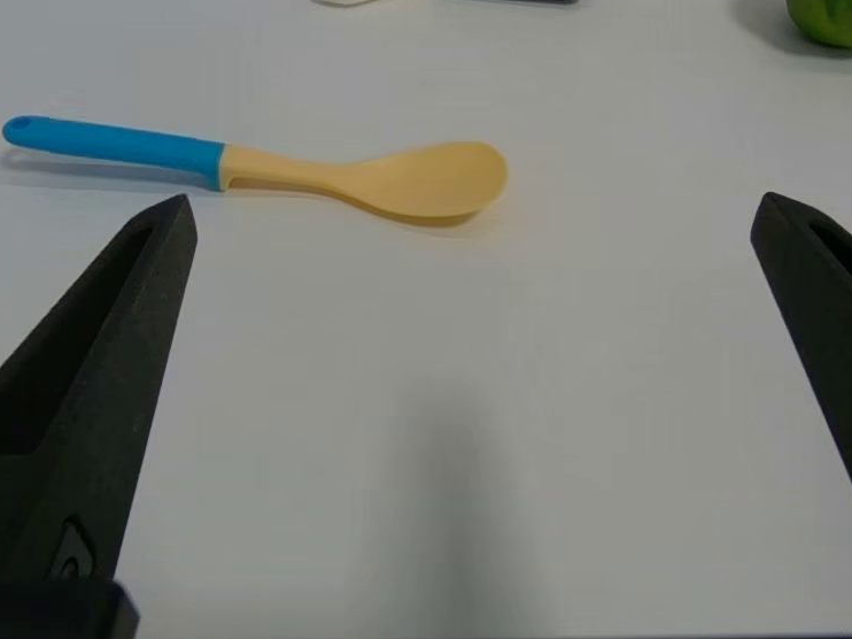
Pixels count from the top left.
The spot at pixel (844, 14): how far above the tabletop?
Its height is 26 mm.
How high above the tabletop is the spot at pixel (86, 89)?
Its height is 0 mm.
